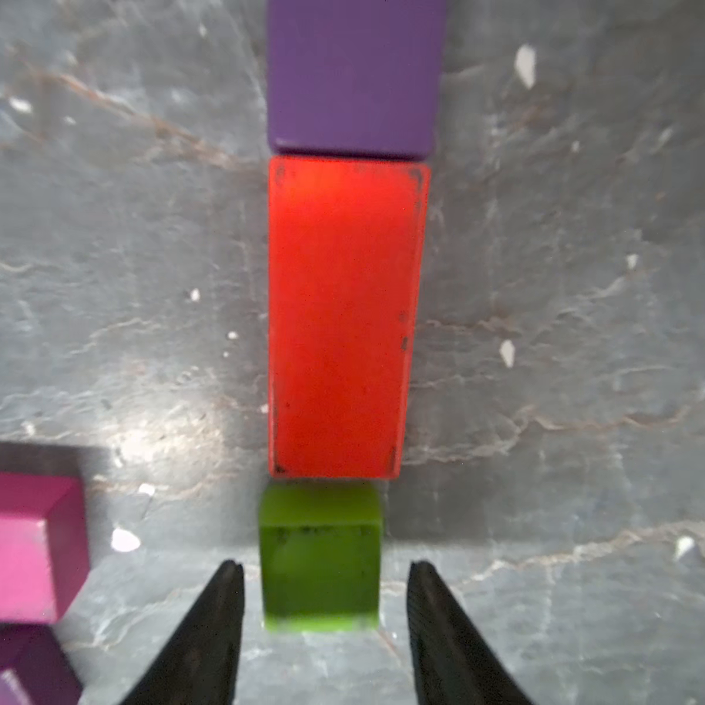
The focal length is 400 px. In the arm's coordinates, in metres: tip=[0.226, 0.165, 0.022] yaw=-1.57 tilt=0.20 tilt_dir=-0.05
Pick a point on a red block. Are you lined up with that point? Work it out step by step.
Red block: pixel (344, 317)
Where the gripper would land: (333, 578)
Error right in the image ≈ 0.001 m
Error up in the image ≈ 0.060 m
Image right, in the arm's axes = (cos(yaw), sin(yaw)) = (cos(-1.57), sin(-1.57)) = (0.001, -1.000)
Image up, in the arm's axes = (-sin(yaw), cos(yaw)) = (1.000, 0.001)
Move = error right · image right + error up · image up = 0.001 · (0.001, -1.000) + 0.060 · (1.000, 0.001) = (0.060, -0.001) m
New position = tip + move = (0.226, 0.165) + (0.060, -0.001) = (0.286, 0.164) m
Distance to move = √(0.060² + (-0.001)²) = 0.060 m
Lined up (within 0.02 m)? 0.060 ≥ 0.02, so no
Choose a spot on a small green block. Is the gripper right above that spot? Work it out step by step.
Small green block: pixel (319, 554)
Where the gripper would land: (333, 578)
Error right in the image ≈ -0.003 m
Error up in the image ≈ 0.008 m
Image right, in the arm's axes = (cos(yaw), sin(yaw)) = (cos(-1.57), sin(-1.57)) = (0.001, -1.000)
Image up, in the arm's axes = (-sin(yaw), cos(yaw)) = (1.000, 0.001)
Move = error right · image right + error up · image up = -0.003 · (0.001, -1.000) + 0.008 · (1.000, 0.001) = (0.008, 0.003) m
New position = tip + move = (0.226, 0.165) + (0.008, 0.003) = (0.234, 0.168) m
Distance to move = √(0.008² + 0.003²) = 0.009 m
Lined up (within 0.02 m)? 0.009 < 0.02, so yes
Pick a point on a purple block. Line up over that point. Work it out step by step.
Purple block: pixel (352, 79)
Where the gripper would land: (333, 578)
Error right in the image ≈ 0.002 m
Error up in the image ≈ 0.098 m
Image right, in the arm's axes = (cos(yaw), sin(yaw)) = (cos(-1.57), sin(-1.57)) = (0.001, -1.000)
Image up, in the arm's axes = (-sin(yaw), cos(yaw)) = (1.000, 0.001)
Move = error right · image right + error up · image up = 0.002 · (0.001, -1.000) + 0.098 · (1.000, 0.001) = (0.098, -0.002) m
New position = tip + move = (0.226, 0.165) + (0.098, -0.002) = (0.324, 0.163) m
Distance to move = √(0.098² + (-0.002)²) = 0.098 m
Lined up before moving (within 0.02 m)? 0.098 ≥ 0.02, so no
